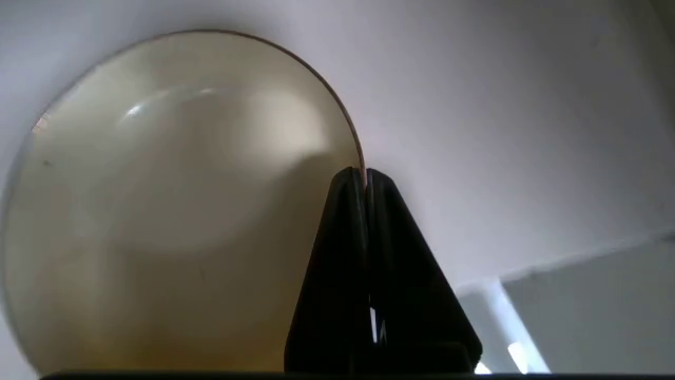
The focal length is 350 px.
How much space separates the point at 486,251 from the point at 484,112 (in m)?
0.062

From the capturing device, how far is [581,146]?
148 mm

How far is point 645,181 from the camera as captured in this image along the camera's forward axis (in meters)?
0.142

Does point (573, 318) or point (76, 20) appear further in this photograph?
point (76, 20)

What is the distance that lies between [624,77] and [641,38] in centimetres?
1.9

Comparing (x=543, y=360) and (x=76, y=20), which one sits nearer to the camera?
(x=543, y=360)

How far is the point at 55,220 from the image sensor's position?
0.160 meters

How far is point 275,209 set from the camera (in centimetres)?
16.2

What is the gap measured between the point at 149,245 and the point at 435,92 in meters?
0.153

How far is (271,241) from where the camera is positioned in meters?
0.161

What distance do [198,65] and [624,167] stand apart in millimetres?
190

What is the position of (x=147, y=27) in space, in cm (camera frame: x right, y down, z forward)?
(-10.4, -8.8, 18.8)

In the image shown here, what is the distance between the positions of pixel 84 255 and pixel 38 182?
0.129 ft

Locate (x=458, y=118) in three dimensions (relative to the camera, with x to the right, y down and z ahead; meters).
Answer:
(0.055, -0.032, 0.158)

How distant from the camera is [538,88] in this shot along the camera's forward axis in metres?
0.155

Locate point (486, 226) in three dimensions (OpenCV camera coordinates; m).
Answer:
(0.063, 0.015, 0.147)

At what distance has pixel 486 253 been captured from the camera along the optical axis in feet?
0.476

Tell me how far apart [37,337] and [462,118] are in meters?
0.200

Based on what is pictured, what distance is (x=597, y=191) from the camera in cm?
14.3

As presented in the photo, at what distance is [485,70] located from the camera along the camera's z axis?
0.524ft
